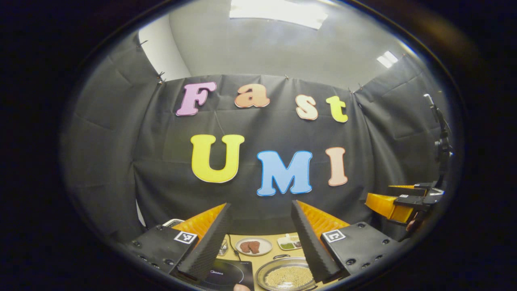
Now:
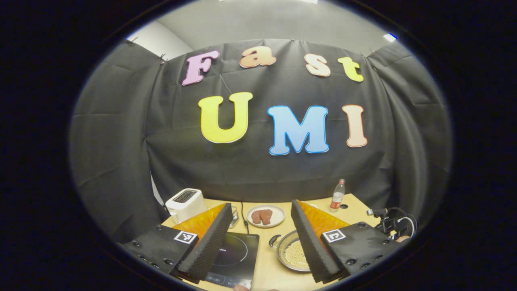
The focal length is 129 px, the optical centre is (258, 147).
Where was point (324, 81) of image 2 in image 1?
[311, 124]
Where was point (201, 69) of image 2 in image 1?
[196, 101]
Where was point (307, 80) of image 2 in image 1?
[296, 124]
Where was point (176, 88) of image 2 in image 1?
[170, 117]
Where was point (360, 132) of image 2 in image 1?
[341, 172]
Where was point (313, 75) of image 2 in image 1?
[301, 119]
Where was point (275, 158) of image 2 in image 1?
[262, 198]
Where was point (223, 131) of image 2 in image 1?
[213, 172]
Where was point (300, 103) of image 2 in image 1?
[288, 148]
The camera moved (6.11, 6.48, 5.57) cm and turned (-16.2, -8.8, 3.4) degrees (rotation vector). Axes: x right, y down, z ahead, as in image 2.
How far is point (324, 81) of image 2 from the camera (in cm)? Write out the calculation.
Same point in image 1: (311, 124)
Lens distortion: too large to triangulate
Estimated depth ≈ 72.5 cm
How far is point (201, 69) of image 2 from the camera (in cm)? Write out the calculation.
Same point in image 1: (196, 101)
Lens distortion: too large to triangulate
Estimated depth ≈ 79.4 cm
